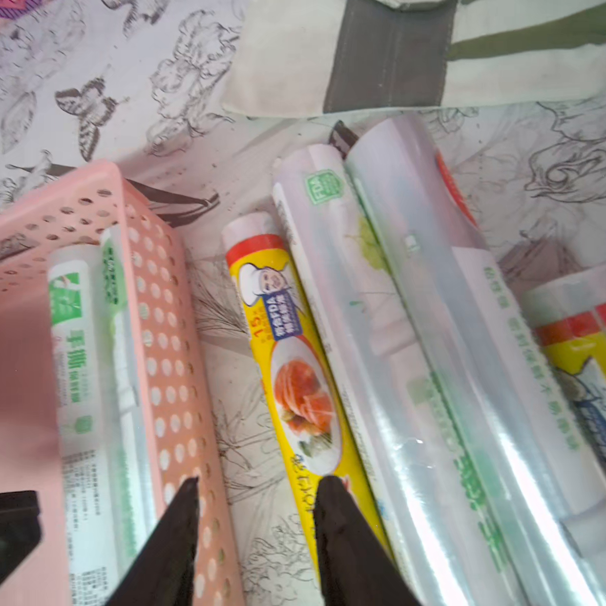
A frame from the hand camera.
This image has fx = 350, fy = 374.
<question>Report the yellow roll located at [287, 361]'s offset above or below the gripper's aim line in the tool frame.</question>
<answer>The gripper should go 26 millimeters down.</answer>
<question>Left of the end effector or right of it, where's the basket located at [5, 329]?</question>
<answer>Left, that's it.</answer>
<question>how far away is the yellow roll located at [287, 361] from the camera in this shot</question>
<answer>192 millimeters from the camera.</answer>
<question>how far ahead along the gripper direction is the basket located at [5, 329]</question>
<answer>207 millimeters ahead.</answer>
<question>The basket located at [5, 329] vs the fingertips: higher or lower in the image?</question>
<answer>The basket located at [5, 329] is higher in the image.</answer>
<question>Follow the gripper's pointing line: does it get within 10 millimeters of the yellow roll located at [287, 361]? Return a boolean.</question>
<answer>False</answer>
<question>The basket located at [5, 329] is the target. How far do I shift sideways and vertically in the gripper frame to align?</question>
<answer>It's 234 millimeters left and 74 millimeters down.</answer>
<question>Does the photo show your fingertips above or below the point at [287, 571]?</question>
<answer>The fingertips appear above the point at [287, 571] in the photo.</answer>
